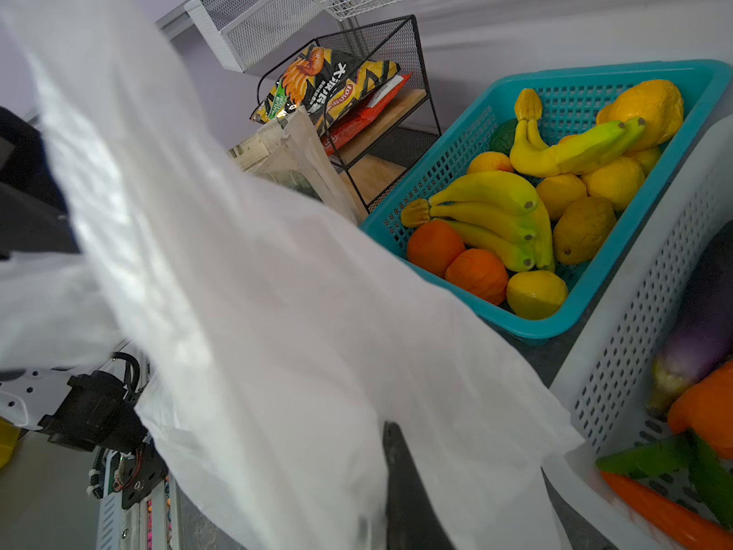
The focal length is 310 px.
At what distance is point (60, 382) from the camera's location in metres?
0.399

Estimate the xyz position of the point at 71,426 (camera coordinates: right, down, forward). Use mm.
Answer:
(-376, 180, 401)

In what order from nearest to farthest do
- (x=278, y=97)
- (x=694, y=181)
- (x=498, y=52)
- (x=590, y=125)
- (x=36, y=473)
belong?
(x=694, y=181), (x=590, y=125), (x=498, y=52), (x=278, y=97), (x=36, y=473)

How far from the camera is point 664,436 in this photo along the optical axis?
24.3 centimetres

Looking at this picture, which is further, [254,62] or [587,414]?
[254,62]

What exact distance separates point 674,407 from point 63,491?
838 mm

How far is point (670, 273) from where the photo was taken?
0.829 feet

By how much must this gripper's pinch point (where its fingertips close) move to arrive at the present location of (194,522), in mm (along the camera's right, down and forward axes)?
(-213, 240, 298)

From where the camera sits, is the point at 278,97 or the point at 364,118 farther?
the point at 278,97

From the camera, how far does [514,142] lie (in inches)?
17.22

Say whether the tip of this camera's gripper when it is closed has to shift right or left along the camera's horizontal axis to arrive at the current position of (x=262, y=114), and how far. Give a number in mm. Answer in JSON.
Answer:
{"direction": "left", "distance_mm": 182}

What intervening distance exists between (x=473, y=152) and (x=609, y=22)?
0.644 feet

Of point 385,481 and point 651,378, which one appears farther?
point 651,378

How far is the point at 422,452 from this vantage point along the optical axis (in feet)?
0.350

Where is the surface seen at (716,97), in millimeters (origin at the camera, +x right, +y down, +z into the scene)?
(328, -156, 281)

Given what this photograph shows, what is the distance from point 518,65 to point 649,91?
201mm

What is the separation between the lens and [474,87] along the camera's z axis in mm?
545

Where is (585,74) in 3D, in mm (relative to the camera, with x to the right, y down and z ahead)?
(277, -237, 380)

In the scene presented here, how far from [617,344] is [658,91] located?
0.264 metres

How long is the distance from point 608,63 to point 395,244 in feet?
1.098

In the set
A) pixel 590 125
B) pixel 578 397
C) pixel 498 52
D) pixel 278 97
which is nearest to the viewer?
pixel 578 397

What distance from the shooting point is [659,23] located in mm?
314

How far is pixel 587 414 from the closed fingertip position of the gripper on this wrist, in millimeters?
204

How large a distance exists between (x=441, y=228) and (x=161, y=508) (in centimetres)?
51.6

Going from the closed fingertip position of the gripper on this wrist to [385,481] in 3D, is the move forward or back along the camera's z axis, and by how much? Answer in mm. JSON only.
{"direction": "back", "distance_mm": 23}

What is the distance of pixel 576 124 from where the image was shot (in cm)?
42.4

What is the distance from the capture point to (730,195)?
27.8cm
